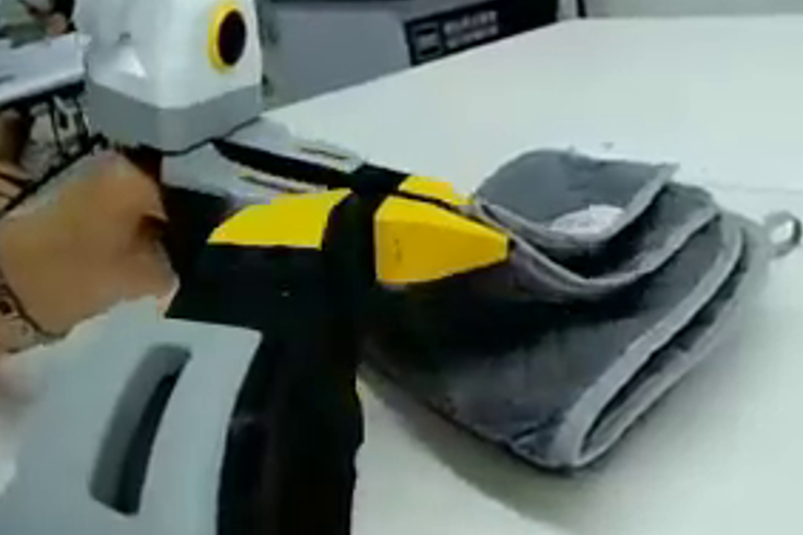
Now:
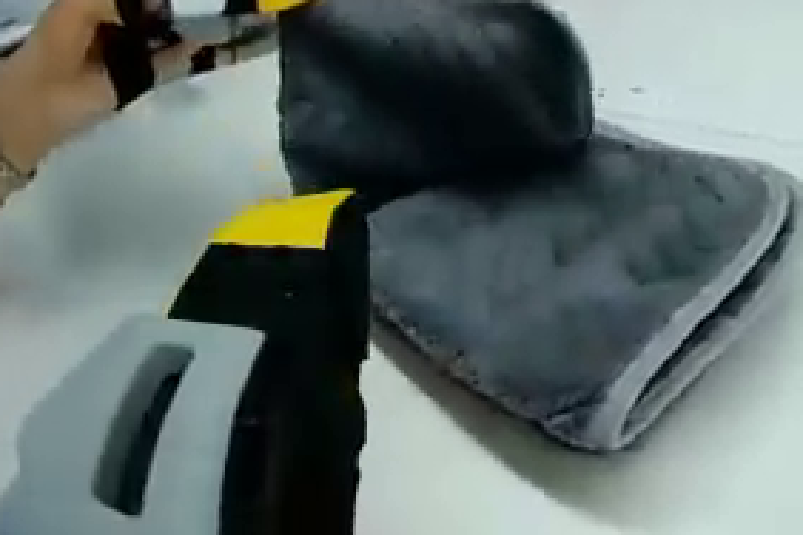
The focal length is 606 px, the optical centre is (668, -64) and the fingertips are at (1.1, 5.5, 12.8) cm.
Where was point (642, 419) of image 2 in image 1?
[601, 442]
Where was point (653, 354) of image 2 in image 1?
[609, 381]
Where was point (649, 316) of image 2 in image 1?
[606, 347]
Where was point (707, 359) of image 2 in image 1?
[662, 389]
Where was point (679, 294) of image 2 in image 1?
[634, 328]
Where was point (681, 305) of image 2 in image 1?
[636, 338]
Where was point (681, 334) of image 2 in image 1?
[636, 364]
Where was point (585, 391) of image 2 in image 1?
[545, 414]
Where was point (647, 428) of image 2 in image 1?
[607, 450]
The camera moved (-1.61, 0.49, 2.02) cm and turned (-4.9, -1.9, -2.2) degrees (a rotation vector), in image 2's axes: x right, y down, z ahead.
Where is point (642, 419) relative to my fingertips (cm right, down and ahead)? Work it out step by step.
Same point in image 1: (601, 442)
Lens distortion: too large to triangulate
Depth ~ 14.9 cm
Right of the camera ~ -0.9 cm
Down from the camera ~ 15.6 cm
Offset = (right, down, depth) - fingertips = (-0.9, 15.6, 14.9) - (1.1, 5.5, 12.8) = (-2.0, 10.1, 2.1) cm
Between the fingers? no
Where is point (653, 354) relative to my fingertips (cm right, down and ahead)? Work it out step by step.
Same point in image 1: (609, 381)
Lens distortion: too large to triangulate
Depth ~ 16.1 cm
Right of the camera ~ -0.5 cm
Down from the camera ~ 13.5 cm
Offset = (right, down, depth) - fingertips = (-0.5, 13.5, 16.1) - (1.1, 5.5, 12.8) = (-1.6, 8.0, 3.3) cm
Between the fingers? no
